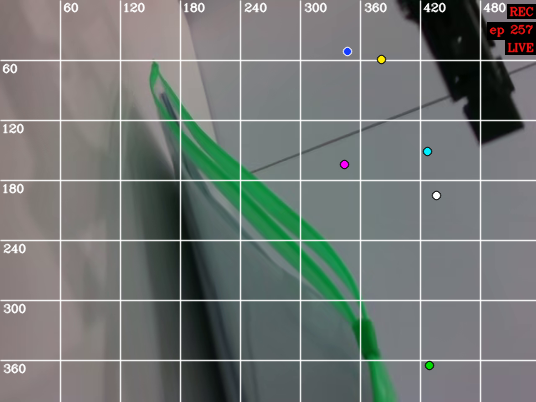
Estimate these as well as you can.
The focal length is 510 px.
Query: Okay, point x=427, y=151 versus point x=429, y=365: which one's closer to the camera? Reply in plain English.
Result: Between point x=427, y=151 and point x=429, y=365, the one closer to the camera is point x=429, y=365.
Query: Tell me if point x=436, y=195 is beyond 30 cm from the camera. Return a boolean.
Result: true
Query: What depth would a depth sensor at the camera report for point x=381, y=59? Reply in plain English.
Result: Looking through the camera, point x=381, y=59 is about 59.8 cm away.
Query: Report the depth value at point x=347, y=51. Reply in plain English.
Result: Point x=347, y=51 lies at roughly 61.6 cm from the camera.
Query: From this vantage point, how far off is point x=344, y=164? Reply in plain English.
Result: Point x=344, y=164 sits 56.8 cm from the camera.
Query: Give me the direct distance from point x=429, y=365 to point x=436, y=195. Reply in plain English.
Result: The direct distance between point x=429, y=365 and point x=436, y=195 works out to 16.9 cm.
